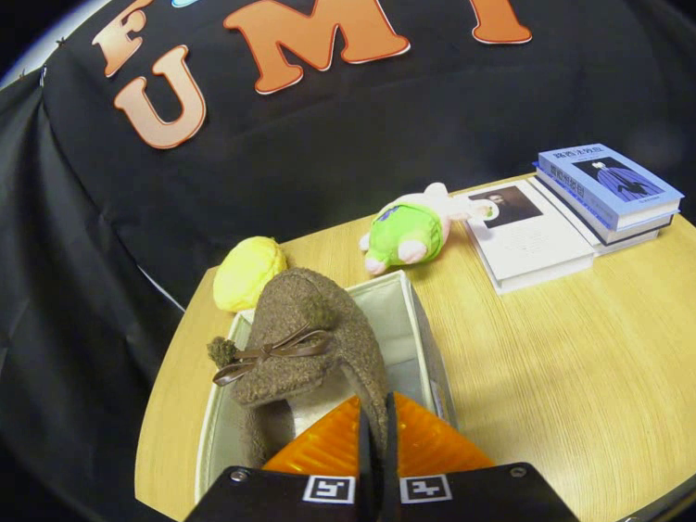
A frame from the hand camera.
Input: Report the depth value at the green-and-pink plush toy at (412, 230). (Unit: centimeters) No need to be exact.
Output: The depth is 43 centimeters.
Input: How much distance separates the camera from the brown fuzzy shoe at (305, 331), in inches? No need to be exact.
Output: Somewhere near 6 inches.
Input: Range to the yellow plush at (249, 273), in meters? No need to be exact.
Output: I'd estimate 0.55 meters.
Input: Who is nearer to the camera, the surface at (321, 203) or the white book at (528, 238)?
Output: It's the white book at (528, 238).
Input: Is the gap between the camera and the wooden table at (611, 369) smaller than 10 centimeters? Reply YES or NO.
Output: NO.
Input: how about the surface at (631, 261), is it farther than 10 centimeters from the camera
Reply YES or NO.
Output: YES.
